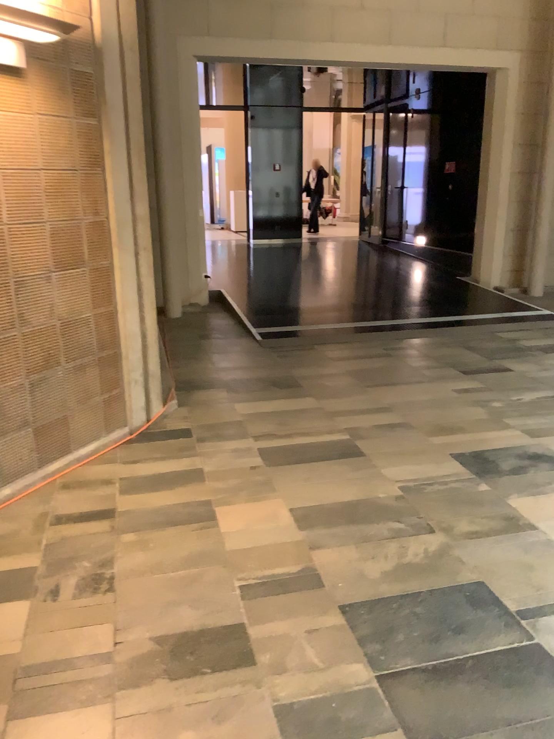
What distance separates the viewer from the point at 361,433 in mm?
3842

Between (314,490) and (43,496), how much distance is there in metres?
1.36

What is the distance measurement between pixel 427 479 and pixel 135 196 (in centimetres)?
234

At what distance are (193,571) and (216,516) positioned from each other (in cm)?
43

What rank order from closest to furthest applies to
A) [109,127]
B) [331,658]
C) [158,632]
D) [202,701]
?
[202,701] < [331,658] < [158,632] < [109,127]

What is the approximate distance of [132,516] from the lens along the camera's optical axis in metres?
2.89

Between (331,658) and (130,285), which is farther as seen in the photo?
(130,285)

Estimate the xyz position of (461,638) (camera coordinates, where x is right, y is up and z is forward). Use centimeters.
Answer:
(62, -92, 209)

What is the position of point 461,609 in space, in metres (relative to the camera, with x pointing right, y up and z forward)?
(0.67, -0.88, 2.23)

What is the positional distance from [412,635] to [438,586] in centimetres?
31

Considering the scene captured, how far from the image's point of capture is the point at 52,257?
3.11 metres

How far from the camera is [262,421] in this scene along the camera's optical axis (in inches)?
159

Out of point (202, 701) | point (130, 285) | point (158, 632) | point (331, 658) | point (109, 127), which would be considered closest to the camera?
point (202, 701)

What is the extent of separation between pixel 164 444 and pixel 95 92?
2000 millimetres

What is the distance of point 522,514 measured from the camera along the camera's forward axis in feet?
9.36

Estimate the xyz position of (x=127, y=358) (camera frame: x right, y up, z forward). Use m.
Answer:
(-0.94, 0.06, 3.81)

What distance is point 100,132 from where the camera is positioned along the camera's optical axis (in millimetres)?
3371

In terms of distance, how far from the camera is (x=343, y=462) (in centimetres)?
345

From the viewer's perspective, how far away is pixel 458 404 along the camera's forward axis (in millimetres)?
4301

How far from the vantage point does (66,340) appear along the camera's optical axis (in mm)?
3285

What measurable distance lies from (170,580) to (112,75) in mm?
2633

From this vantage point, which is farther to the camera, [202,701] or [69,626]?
[69,626]
